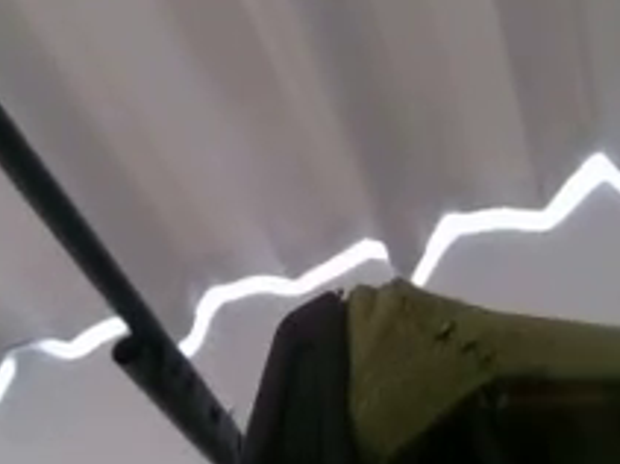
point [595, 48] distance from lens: 1.37 metres
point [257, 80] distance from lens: 1.31 metres
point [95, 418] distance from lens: 1.56 metres
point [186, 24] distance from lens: 1.22 metres
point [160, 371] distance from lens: 0.67 metres
